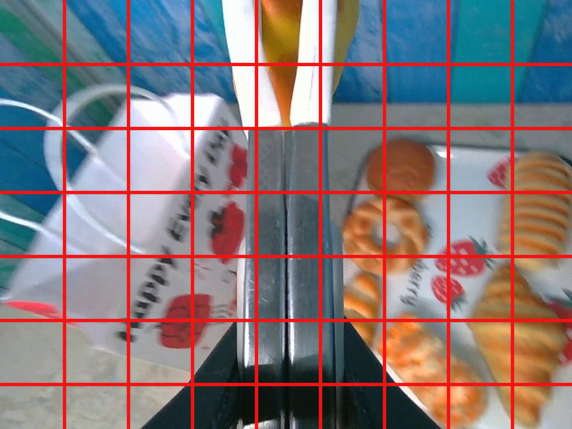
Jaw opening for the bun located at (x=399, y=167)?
3.5 inches.
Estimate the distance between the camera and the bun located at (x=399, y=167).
17.9 inches.
